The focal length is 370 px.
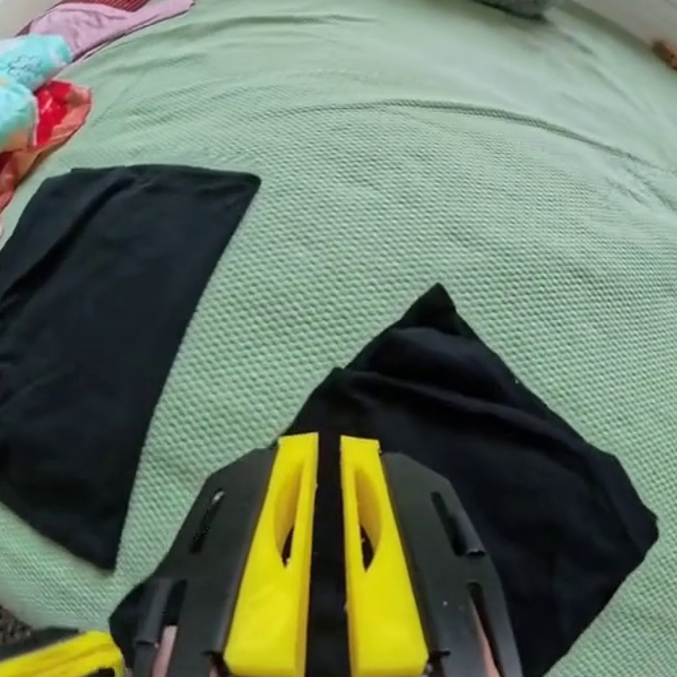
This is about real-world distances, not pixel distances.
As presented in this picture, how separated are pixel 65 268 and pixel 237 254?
168 millimetres

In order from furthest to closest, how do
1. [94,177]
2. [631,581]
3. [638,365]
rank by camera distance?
1. [94,177]
2. [638,365]
3. [631,581]

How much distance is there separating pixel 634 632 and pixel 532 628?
122mm

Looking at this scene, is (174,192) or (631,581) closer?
(631,581)

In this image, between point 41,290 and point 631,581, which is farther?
point 41,290

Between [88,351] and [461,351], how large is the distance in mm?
293

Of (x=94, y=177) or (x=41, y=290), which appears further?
(x=94, y=177)

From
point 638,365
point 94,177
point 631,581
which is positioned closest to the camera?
point 631,581

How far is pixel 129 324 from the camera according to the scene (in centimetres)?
27.7

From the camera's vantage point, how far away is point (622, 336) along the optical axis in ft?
0.943

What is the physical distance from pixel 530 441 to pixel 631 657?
23.8 centimetres

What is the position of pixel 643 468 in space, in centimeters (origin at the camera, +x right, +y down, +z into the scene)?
(26.6, 9.0, 23.9)

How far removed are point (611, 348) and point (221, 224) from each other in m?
0.356

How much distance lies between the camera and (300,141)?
1.182ft

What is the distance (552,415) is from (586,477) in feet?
0.189

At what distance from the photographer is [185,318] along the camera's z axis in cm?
28.5

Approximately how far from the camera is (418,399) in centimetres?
25.3

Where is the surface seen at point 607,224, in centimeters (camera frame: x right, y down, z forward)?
(27.9, -14.1, 33.3)

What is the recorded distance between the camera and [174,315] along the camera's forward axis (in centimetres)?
28.3

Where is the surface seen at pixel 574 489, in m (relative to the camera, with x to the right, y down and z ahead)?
(0.186, 0.104, 0.232)

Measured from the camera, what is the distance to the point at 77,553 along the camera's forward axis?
8.88 inches

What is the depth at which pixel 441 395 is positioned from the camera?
0.251 metres

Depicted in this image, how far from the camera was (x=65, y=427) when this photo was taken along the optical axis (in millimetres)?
242
